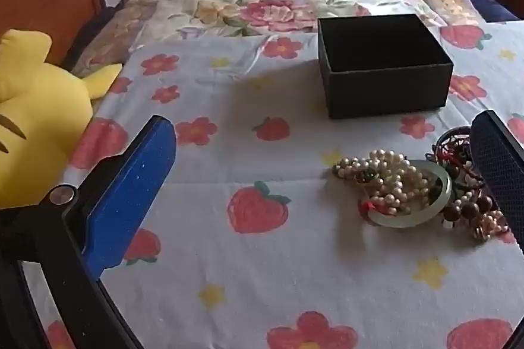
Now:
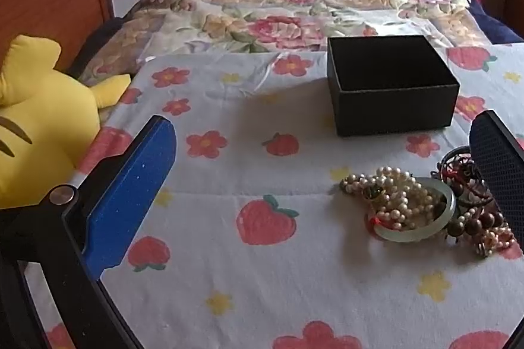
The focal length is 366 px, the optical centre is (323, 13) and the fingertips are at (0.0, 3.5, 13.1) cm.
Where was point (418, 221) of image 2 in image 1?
[413, 205]
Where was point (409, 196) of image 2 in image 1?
[403, 179]
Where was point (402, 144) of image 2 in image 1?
[395, 126]
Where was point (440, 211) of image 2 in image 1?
[436, 194]
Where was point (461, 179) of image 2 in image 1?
[457, 161]
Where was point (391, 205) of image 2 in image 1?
[385, 189]
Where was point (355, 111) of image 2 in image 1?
[347, 93]
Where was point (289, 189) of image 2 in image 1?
[280, 174]
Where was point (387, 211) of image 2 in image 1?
[381, 196]
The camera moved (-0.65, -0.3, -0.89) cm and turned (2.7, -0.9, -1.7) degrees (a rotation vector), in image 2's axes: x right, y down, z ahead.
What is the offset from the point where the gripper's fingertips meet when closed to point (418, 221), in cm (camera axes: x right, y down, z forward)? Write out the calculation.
Match in image 1: (413, 205)
Lens distortion: too large to triangulate
Depth ≈ 25.4 cm
Right of the camera ≈ 7.7 cm
Down from the camera ≈ 16.8 cm
Offset = (right, down, depth) − fingertips = (7.7, 16.8, 25.4) − (0.0, 3.5, 13.1) = (7.7, 13.3, 12.3) cm
If I closed now, would that point be between the fingertips? no
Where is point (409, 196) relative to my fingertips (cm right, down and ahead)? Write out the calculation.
Match in image 1: (403, 179)
Lens distortion: too large to triangulate
Depth ≈ 27.0 cm
Right of the camera ≈ 7.1 cm
Down from the camera ≈ 15.1 cm
Offset = (right, down, depth) − fingertips = (7.1, 15.1, 27.0) − (0.0, 3.5, 13.1) = (7.1, 11.6, 13.9) cm
If I closed now, would that point be between the fingertips? no
